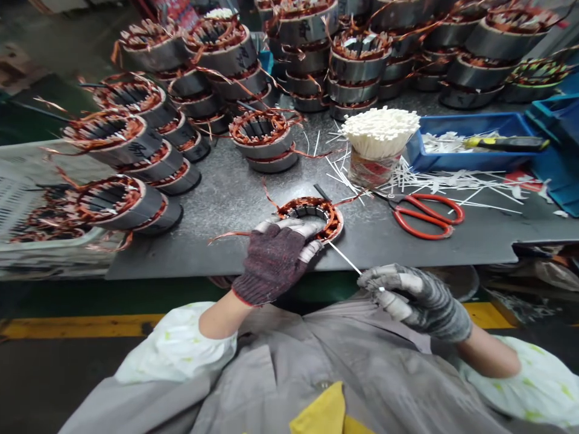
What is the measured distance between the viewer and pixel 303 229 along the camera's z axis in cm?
25.3

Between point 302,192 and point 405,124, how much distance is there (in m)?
0.225

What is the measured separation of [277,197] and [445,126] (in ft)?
1.395

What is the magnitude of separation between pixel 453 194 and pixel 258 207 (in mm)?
390

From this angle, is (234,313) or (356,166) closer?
(234,313)

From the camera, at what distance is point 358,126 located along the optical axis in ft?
0.889

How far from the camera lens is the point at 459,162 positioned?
1.138 ft

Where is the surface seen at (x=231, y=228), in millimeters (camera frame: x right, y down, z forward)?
(-114, 30, 390)

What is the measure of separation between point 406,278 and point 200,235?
0.363 m

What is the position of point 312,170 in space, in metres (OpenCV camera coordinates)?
(0.052, -0.139, 0.429)

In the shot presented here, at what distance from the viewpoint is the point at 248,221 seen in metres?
0.392

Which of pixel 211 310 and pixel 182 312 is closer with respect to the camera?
pixel 211 310

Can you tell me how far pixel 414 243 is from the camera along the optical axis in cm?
31.7

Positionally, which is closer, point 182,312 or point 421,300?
point 421,300

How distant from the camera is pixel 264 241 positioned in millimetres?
261

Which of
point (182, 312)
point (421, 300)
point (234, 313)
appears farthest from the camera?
point (182, 312)

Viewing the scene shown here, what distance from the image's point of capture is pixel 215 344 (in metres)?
0.250

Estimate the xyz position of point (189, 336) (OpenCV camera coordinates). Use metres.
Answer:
(-0.122, 0.196, 0.245)

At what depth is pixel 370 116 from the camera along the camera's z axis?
0.912 feet

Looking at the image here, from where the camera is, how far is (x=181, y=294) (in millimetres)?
1324

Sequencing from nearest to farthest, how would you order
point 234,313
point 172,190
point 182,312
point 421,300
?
point 421,300
point 234,313
point 182,312
point 172,190

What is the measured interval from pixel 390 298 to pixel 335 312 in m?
0.277

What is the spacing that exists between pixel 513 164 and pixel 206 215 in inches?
24.63
